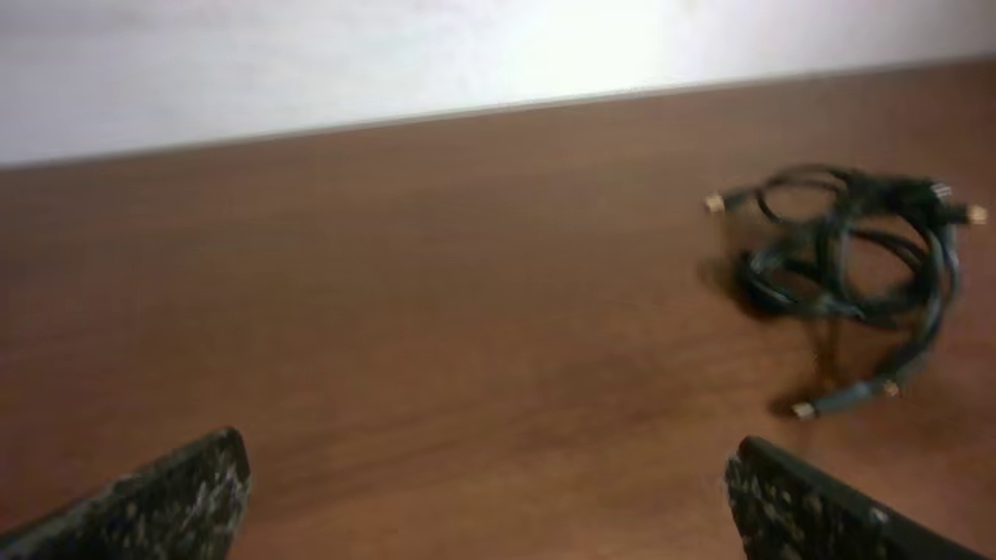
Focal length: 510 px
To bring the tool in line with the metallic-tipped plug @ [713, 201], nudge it right.
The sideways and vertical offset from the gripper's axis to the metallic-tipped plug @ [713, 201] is 7.7 in to the right and 2.5 in down.
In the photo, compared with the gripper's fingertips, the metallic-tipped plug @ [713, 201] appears higher.
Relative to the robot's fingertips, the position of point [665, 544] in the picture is lower.
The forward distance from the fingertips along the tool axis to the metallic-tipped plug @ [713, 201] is 14.7 in.
